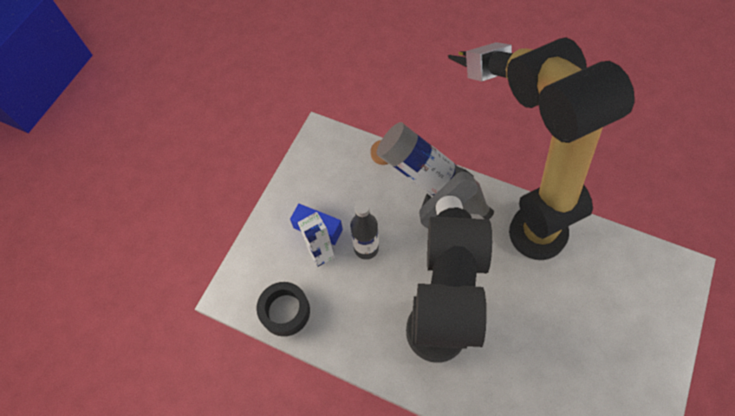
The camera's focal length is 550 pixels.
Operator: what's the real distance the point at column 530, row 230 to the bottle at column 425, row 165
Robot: ~0.29 m
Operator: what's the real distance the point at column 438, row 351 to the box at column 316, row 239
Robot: ~0.35 m
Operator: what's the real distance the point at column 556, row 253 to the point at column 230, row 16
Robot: ~2.12 m
